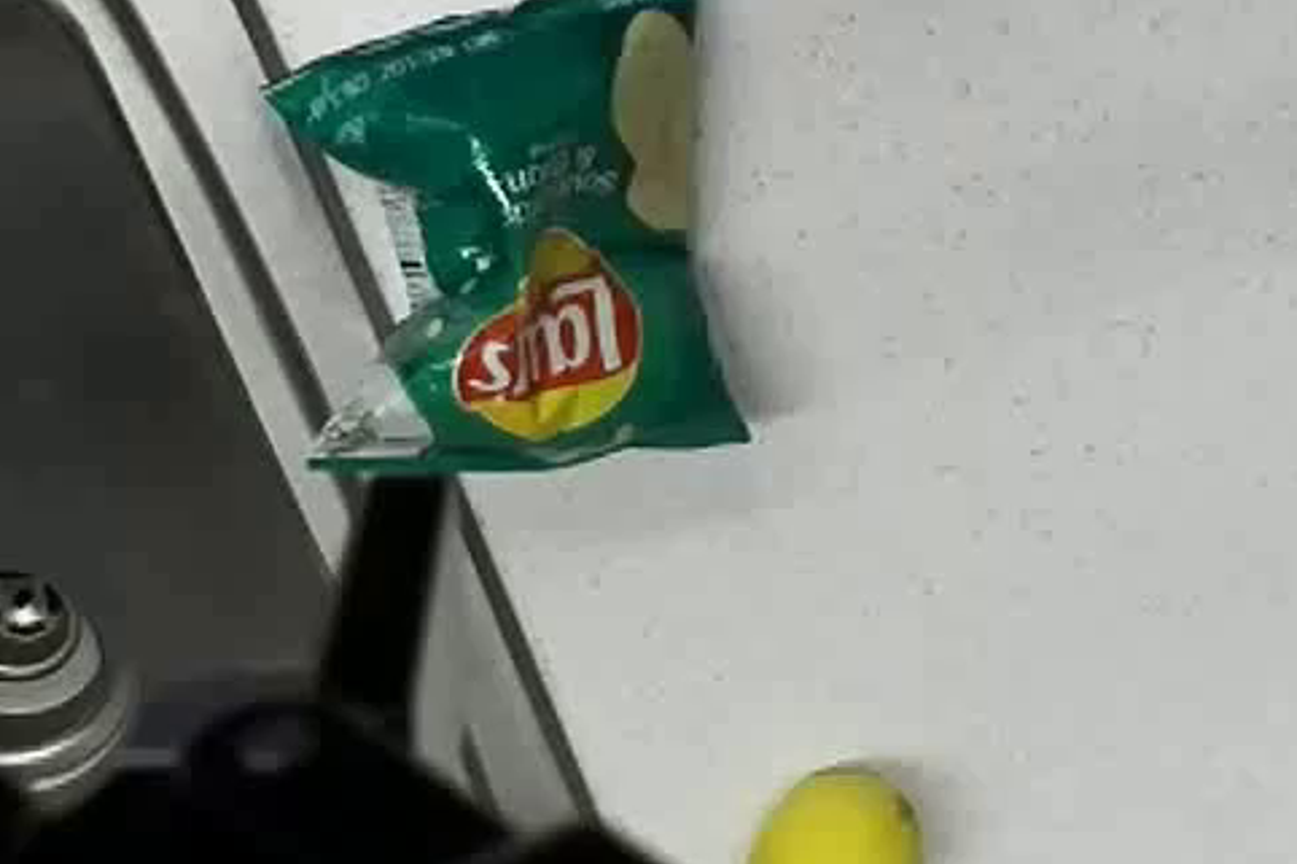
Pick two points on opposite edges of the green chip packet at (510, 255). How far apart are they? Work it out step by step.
Physical size ≈ 12.6 cm
Edges: (482, 14), (535, 466)
Size in the image = sqrt((535 - 482)^2 + (466 - 14)^2) = 455 px
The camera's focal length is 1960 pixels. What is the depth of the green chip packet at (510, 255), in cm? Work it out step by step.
Distance from the camera = focal length * physical size / size in the image = 1960 * 12.6 / 455 = 54.3 cm
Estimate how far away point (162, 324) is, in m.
0.730
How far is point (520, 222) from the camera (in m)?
0.519
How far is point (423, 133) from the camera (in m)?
0.522
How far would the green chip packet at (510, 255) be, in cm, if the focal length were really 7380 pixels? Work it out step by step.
Distance from the camera = focal length * physical size / size in the image = 7380 * 12.6 / 455 = 204.4 cm
